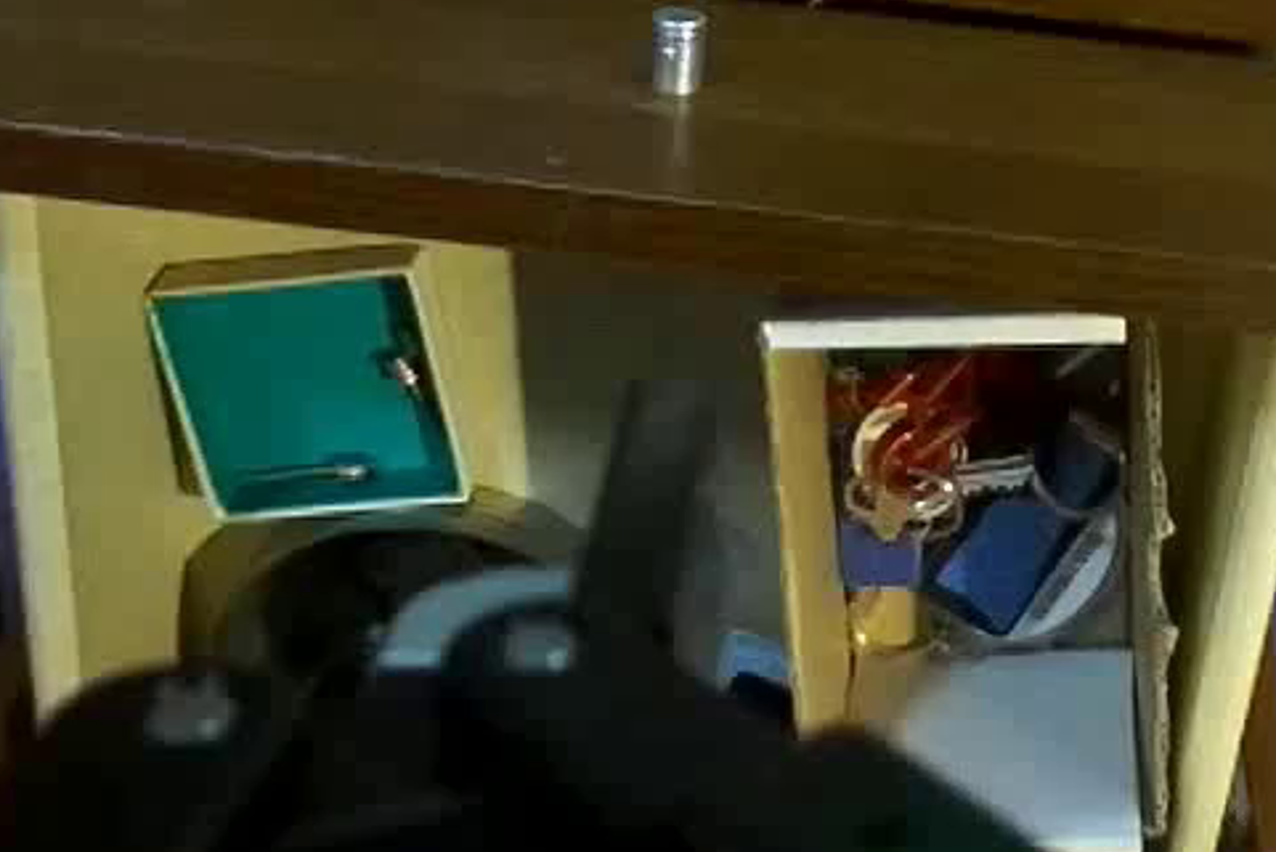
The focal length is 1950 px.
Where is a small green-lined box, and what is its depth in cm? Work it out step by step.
Location: (303, 386)
Edge pixels: (169, 396), (438, 371)
Apparent size = √((438 - 169)² + (396 - 371)²) = 270 px
Actual size ≈ 7.2 cm
Depth = focal length × actual size / apparent size = 1950 × 7.2 / 270 = 52.0 cm
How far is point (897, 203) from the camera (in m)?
0.383
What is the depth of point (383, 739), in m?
0.115
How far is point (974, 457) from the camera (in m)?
0.492
